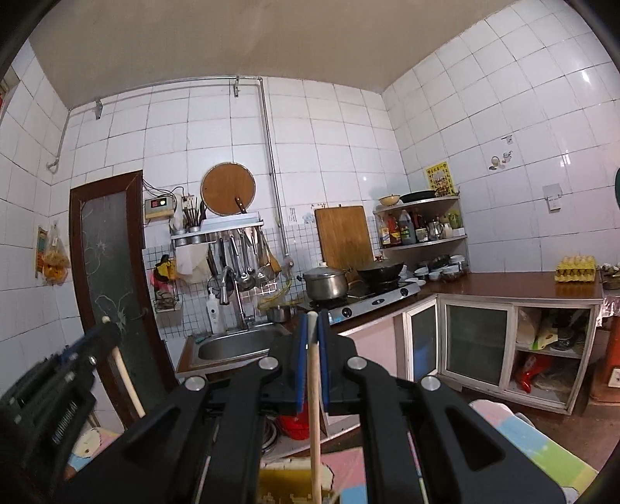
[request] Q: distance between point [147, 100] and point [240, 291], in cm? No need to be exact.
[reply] Around 167 cm, point to point.
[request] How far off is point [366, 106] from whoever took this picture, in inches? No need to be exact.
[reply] Maybe 80 in.
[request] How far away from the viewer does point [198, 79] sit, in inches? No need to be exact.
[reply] Depth: 54 in.
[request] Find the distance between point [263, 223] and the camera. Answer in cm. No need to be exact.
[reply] That's 150 cm.
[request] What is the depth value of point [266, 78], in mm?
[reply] About 1639 mm.
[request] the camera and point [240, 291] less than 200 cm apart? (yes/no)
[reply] Yes
